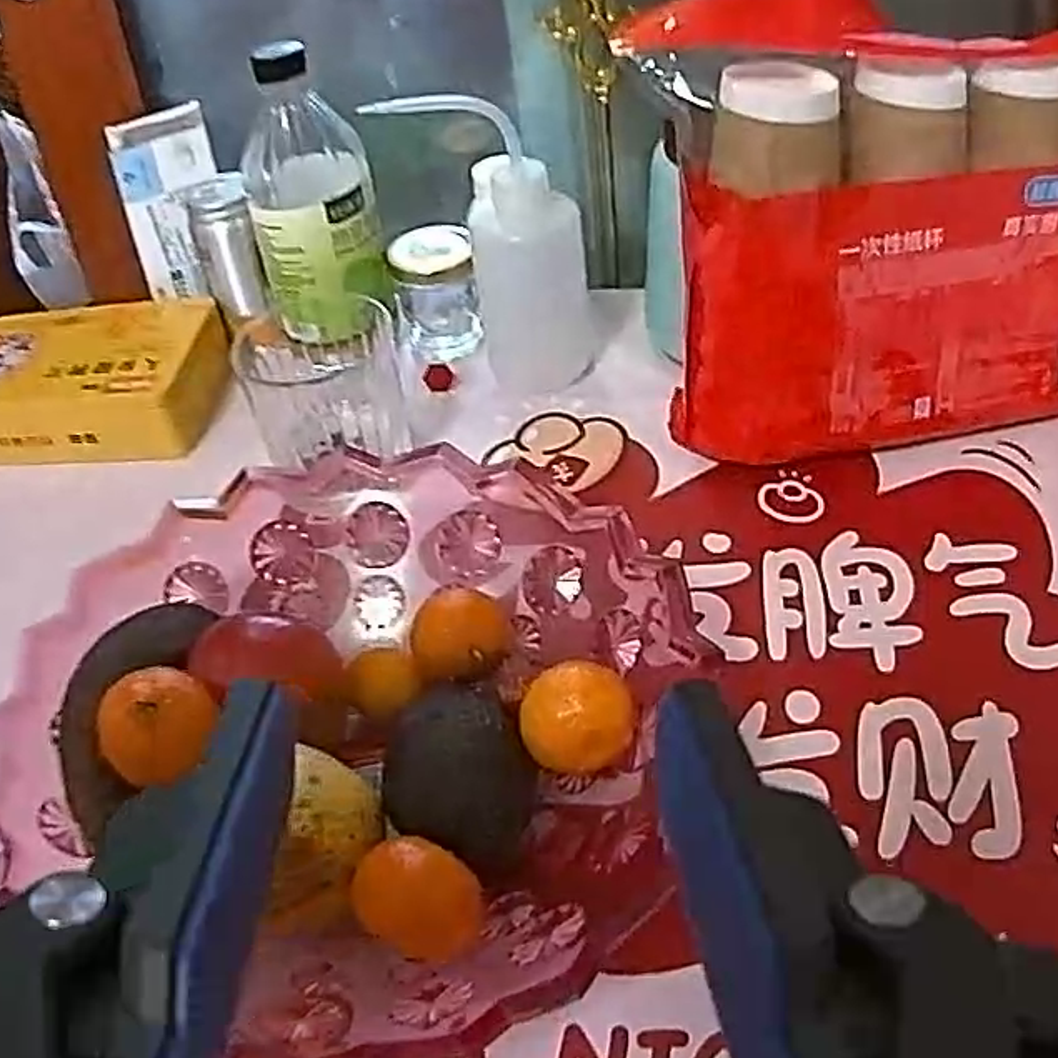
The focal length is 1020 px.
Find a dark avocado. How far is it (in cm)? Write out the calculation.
Pixel: (464, 777)
Edges: (387, 753), (535, 799)
Span in pixels = √((535 - 387)² + (799 - 753)²) = 155 px
Real span ≈ 5.4 cm
Distance = focal length · real span / span in pixels = 1020 · 5.4 / 155 = 35.5 cm
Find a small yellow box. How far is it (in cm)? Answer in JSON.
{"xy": [74, 385], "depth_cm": 56.8}
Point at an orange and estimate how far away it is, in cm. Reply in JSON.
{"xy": [417, 897], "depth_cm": 29.8}
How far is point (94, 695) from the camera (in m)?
0.363
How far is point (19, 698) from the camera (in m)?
0.367
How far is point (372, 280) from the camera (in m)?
0.585
